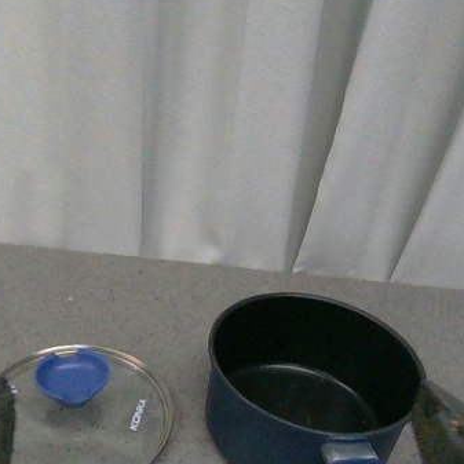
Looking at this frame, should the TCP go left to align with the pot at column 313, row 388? no
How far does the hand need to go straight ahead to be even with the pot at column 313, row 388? Measured along the approach axis, the fingertips are short of the pot at column 313, row 388 by 13.0 in.
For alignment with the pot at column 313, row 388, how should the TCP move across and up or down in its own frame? The in-plane displacement from the gripper axis to the pot at column 313, row 388 amounts to 5.5 in right and 10.6 in down.
